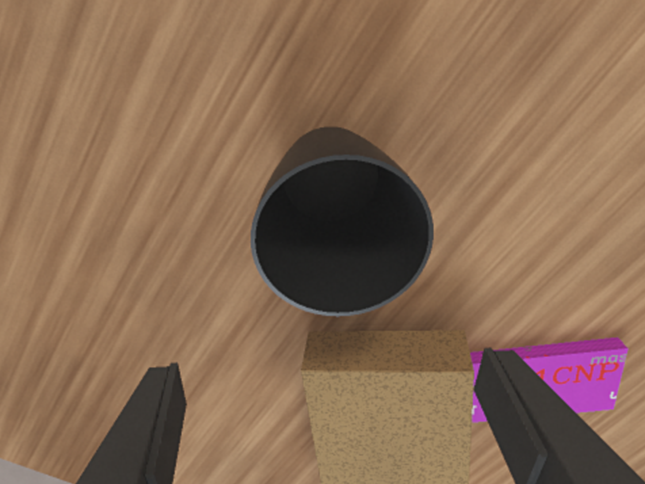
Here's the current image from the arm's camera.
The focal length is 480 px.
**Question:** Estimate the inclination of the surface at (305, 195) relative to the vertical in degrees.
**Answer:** About 90 deg

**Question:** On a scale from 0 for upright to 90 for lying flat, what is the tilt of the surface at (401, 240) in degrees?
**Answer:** About 7 deg

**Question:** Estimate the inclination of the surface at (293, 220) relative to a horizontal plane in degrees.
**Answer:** About 80 deg

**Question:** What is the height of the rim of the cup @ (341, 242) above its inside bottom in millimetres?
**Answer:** About 55 mm

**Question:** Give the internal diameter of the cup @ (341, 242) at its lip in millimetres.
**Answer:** About 54 mm

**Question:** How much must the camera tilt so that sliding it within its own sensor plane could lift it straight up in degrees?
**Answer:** About 61 deg

